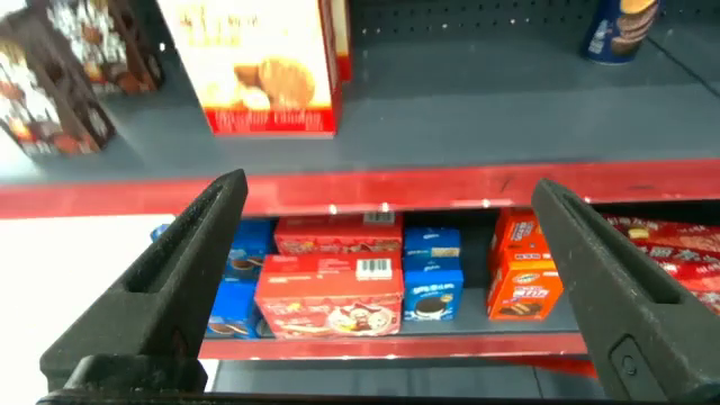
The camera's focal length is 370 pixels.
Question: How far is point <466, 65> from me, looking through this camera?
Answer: 46.6 centimeters.

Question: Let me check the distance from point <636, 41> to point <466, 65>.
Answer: 20.0 centimeters.

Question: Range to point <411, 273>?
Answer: 59.2 centimeters.

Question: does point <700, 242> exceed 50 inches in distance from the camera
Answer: No.

